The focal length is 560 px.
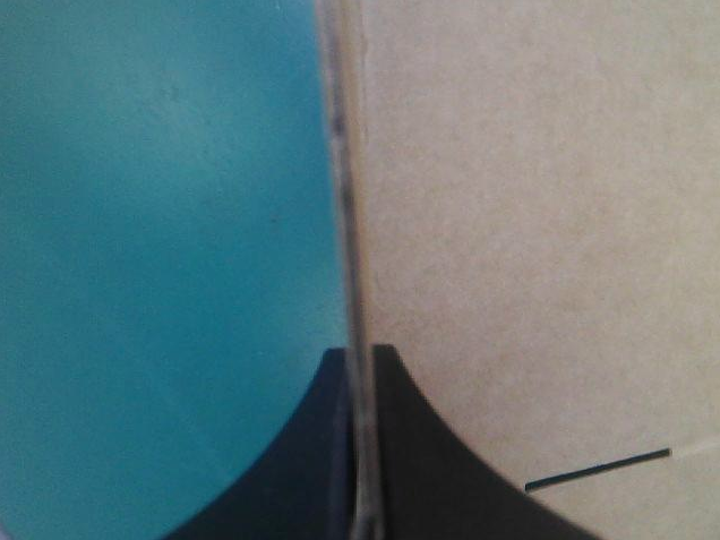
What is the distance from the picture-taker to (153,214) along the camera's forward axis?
297mm

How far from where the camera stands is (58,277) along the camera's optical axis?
0.331 metres

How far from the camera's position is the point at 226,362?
30.9cm

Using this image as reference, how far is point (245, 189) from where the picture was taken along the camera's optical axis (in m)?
0.276

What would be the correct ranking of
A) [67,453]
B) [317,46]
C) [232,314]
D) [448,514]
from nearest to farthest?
[448,514] → [317,46] → [232,314] → [67,453]

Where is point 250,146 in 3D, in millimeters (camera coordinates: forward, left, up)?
(269, 53, 60)

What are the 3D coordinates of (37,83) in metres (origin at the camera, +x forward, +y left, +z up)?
(0.297, 0.172, 0.100)

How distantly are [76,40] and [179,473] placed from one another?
0.818 ft

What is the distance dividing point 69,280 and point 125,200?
67 mm

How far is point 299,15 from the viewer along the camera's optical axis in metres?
0.245

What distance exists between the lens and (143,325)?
12.62 inches

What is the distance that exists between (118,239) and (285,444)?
0.262 metres

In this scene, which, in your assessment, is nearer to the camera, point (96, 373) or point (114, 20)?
point (114, 20)

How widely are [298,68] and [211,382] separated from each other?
17.6 centimetres

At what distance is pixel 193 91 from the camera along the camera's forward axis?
0.271m

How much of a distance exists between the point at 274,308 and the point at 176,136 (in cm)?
10.1

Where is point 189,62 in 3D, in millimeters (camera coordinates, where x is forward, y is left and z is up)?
(267, 82, 100)

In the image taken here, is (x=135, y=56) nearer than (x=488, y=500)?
No

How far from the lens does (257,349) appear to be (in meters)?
0.300

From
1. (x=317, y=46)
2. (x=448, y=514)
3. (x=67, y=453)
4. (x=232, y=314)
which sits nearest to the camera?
(x=448, y=514)

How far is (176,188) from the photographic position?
289 mm

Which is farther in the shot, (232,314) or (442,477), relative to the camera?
(232,314)

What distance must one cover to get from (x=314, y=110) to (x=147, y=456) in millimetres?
235
